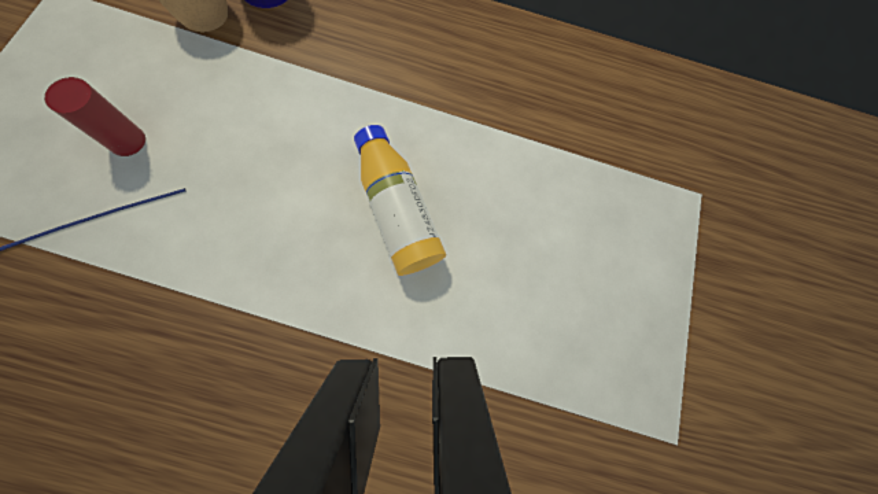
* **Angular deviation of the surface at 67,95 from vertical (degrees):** 90°
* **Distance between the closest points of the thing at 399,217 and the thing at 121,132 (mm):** 192 mm
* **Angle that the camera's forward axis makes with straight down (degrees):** 17°
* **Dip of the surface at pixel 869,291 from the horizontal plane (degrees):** 0°
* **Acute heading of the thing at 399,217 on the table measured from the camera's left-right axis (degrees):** 68°
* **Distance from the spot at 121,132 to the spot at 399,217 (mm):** 250 mm
